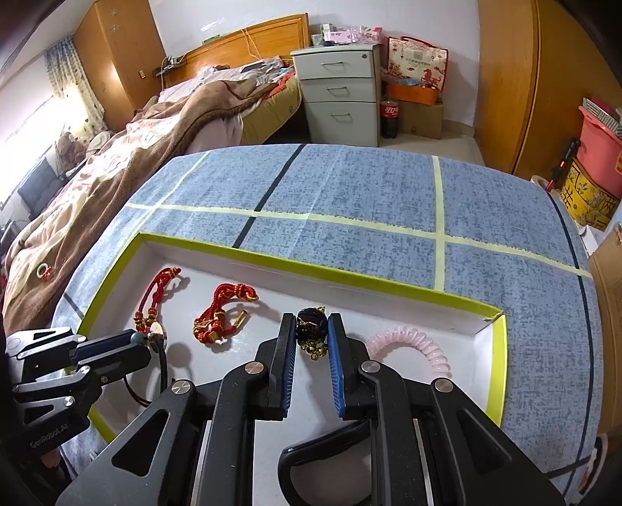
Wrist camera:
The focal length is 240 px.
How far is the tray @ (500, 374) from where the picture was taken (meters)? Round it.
0.07m
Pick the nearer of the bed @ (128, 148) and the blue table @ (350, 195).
The blue table
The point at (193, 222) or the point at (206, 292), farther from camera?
The point at (193, 222)
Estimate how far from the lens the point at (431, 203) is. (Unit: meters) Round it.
0.18m
